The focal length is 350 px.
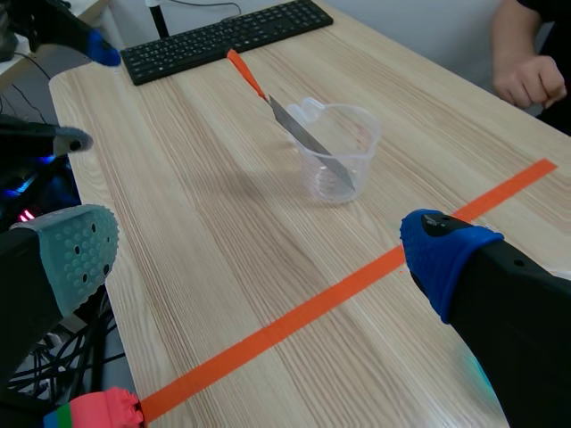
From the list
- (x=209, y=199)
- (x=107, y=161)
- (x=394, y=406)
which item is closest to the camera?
(x=394, y=406)

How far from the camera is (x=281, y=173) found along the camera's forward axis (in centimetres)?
45.9

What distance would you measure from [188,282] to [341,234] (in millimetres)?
173

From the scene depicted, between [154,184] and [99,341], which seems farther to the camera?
[99,341]

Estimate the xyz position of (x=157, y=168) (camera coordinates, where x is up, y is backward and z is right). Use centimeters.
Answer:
(6.1, -48.2, -18.5)

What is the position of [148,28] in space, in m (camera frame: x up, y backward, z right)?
(0.495, -0.932, -0.384)

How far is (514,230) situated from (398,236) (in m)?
0.128

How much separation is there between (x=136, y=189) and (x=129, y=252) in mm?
100

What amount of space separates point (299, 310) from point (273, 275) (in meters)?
0.047

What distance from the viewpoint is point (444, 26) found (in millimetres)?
799

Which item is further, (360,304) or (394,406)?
(360,304)

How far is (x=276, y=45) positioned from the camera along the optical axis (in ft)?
2.205

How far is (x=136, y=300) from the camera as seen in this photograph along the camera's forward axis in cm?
36.0

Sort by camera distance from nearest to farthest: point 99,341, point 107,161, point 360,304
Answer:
point 360,304 < point 107,161 < point 99,341

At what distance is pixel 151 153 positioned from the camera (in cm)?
50.1

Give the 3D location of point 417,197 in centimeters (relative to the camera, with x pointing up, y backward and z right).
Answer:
(1.8, -42.0, 15.2)

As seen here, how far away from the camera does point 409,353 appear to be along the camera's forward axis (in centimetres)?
30.9

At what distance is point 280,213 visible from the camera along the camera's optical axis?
0.418 metres

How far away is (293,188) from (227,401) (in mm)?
248

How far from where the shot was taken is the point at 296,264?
0.374 meters

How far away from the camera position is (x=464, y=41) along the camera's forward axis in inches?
32.06

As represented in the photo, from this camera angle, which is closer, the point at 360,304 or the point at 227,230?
the point at 360,304

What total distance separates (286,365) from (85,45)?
0.342m
